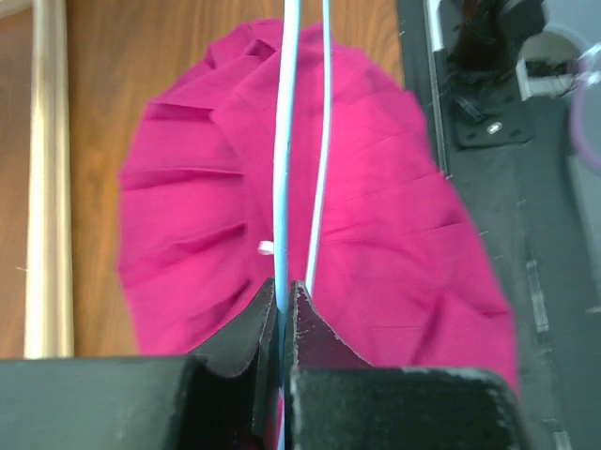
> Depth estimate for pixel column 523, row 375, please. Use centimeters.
29.1 cm.
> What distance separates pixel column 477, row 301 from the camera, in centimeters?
I'd estimate 30.6 cm.
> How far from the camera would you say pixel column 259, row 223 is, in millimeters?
Roughly 326 mm from the viewpoint.
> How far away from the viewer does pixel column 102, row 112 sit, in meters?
0.465 m, roughly.
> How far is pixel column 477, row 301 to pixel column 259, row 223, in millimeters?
My estimate is 198 mm.
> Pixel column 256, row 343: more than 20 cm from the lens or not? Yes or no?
No.
